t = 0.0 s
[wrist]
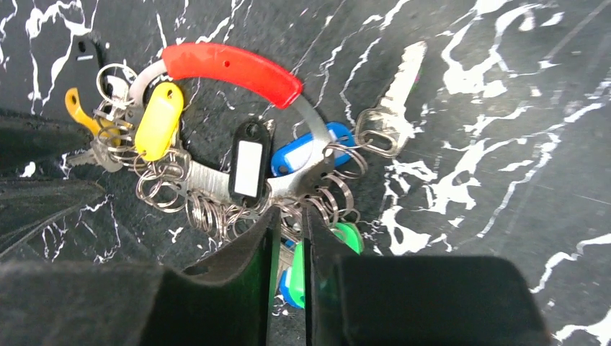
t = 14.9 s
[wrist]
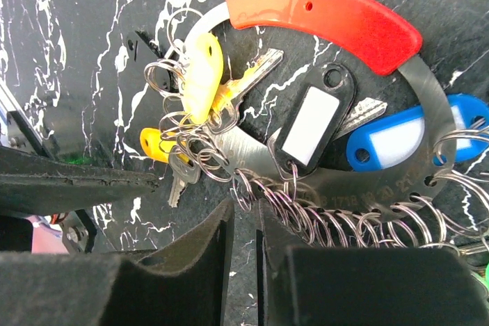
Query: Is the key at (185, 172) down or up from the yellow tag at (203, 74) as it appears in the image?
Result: down
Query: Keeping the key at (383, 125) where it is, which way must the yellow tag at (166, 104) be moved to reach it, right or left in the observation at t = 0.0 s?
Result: right
